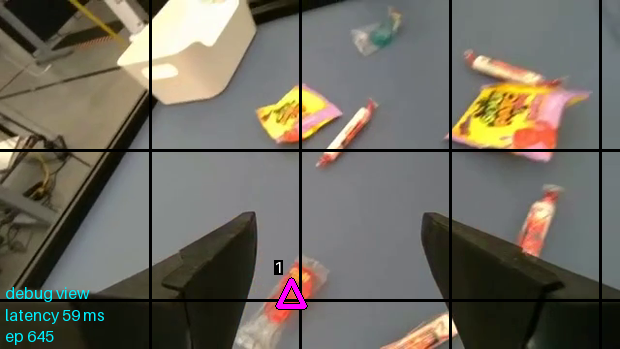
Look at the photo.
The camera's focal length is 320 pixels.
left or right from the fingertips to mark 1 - Left
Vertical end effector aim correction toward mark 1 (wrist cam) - Down
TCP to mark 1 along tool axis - 0.094 metres
